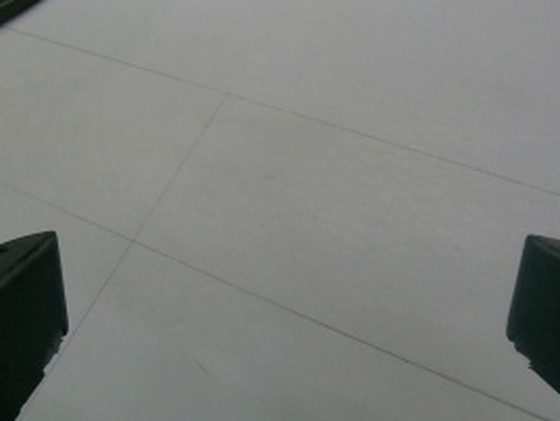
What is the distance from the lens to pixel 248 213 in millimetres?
201

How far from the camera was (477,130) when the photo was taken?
221 mm

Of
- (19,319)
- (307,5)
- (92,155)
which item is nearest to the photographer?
(19,319)

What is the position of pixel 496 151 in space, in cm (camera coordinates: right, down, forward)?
(9.8, -2.7, 21.5)

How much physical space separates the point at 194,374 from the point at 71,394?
0.048m

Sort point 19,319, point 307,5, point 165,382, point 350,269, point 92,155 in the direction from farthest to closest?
point 307,5 > point 92,155 > point 350,269 > point 165,382 > point 19,319

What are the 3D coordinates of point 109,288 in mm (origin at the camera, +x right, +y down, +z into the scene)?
(-72, 33, 185)

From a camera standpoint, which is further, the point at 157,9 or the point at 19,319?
the point at 157,9

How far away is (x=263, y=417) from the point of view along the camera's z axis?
0.160m

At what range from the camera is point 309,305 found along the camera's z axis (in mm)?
181

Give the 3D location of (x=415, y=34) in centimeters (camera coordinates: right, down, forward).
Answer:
(7.2, -9.5, 25.3)

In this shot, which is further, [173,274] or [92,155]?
[92,155]

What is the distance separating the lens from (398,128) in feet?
0.729

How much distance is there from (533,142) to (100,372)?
212 millimetres

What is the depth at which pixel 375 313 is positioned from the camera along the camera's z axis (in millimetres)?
179

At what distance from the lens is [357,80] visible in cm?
23.8

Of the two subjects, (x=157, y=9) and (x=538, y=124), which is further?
(x=157, y=9)

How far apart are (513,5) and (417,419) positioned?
0.226 metres

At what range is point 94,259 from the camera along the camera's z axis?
192mm

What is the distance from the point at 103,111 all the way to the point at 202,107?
53 millimetres

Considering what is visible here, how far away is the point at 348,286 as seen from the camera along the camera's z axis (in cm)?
18.4
